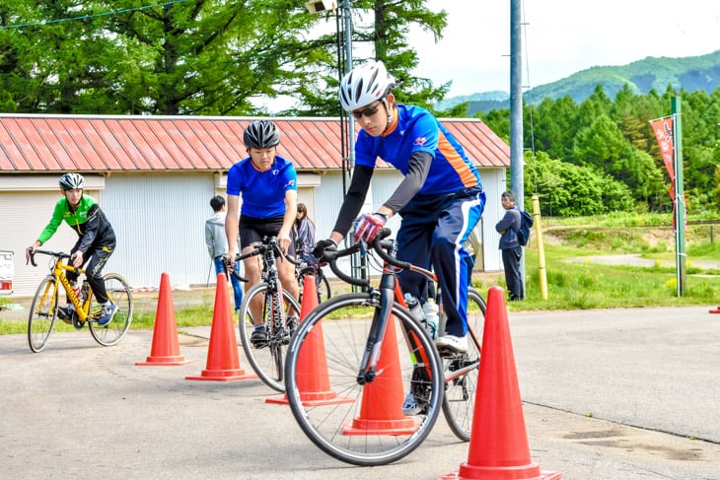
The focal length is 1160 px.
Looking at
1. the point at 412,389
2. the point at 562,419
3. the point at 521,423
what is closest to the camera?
the point at 521,423

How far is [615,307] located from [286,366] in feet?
44.1

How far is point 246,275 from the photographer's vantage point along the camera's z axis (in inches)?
378

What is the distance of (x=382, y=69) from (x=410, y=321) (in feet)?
4.46

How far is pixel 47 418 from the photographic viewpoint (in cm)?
787

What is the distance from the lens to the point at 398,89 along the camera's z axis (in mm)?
50438

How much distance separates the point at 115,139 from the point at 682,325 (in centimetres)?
1998

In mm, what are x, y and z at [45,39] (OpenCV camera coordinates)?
(-12351, -7872, 45438)

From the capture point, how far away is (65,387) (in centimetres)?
964

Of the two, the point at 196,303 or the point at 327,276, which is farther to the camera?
the point at 327,276

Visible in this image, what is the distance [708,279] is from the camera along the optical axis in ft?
90.8

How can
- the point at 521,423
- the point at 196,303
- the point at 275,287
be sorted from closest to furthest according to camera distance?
the point at 521,423
the point at 275,287
the point at 196,303

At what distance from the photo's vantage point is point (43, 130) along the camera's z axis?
3036 cm

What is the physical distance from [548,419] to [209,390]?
3.03 meters

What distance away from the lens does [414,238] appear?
6465mm

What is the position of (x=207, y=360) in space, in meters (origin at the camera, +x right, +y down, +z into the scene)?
(-1.34, 1.05, 10.12)

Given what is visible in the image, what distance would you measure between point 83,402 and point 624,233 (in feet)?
213

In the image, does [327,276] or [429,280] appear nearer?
[429,280]

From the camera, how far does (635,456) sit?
595cm

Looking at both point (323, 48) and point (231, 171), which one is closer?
point (231, 171)

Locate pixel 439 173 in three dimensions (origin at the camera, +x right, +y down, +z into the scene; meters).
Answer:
(0.44, -0.37, 6.43)

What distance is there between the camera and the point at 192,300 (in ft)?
76.7

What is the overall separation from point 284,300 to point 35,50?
37810 millimetres
